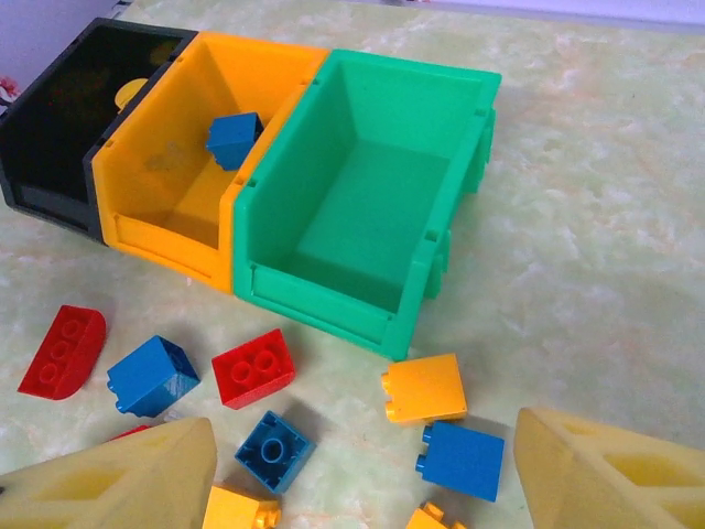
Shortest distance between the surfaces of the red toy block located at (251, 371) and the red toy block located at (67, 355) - 10 cm
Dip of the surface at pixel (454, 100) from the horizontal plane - 86 degrees
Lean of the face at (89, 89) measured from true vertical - 0 degrees
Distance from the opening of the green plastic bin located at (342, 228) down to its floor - 8 cm
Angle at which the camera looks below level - 61 degrees
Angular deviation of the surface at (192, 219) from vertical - 89 degrees
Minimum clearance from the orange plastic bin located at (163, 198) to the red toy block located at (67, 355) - 5 cm
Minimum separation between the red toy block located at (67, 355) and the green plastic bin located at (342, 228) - 11 cm
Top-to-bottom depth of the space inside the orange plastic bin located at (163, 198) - 8 cm
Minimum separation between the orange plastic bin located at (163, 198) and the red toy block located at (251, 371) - 3 cm
